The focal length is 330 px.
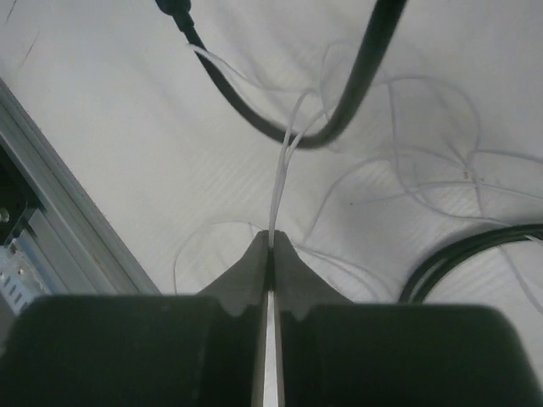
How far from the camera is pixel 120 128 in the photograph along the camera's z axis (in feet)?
0.875

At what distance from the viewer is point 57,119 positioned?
294 mm

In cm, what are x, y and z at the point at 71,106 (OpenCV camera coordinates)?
(-17.5, -8.8, 28.5)

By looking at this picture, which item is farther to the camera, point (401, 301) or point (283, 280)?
point (401, 301)

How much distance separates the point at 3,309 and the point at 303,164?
35.8cm

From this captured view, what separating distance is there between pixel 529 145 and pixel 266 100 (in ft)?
0.490

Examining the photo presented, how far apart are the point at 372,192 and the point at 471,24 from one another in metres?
0.102

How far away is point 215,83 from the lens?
230 mm

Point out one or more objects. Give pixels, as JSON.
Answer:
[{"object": "thin white cable", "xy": [280, 170]}]

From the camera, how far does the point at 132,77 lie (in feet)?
0.845

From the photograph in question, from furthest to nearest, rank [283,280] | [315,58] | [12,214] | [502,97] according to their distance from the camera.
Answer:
[12,214], [315,58], [502,97], [283,280]

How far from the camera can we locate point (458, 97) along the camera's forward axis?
17.7 centimetres

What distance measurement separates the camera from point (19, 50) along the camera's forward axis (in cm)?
30.4

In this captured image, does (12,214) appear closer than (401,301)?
No

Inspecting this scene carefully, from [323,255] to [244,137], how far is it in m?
0.095

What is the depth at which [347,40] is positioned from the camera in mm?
196

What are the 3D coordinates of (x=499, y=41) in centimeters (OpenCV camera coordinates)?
(11.7, -8.6, 16.9)

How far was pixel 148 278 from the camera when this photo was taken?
270 millimetres
